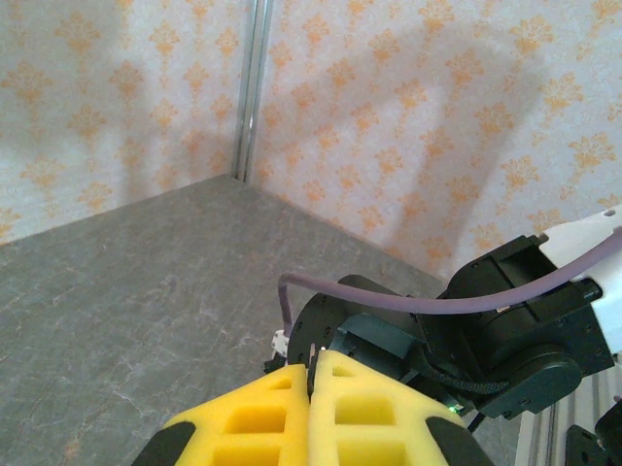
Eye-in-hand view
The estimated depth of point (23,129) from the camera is 0.516 m.
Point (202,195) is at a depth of 0.789 m.
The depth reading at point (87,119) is 0.581 m.
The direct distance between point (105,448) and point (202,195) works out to 0.521 m.
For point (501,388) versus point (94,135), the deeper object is point (94,135).
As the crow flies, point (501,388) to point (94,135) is 0.639 m.
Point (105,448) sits 0.348 m from the camera.
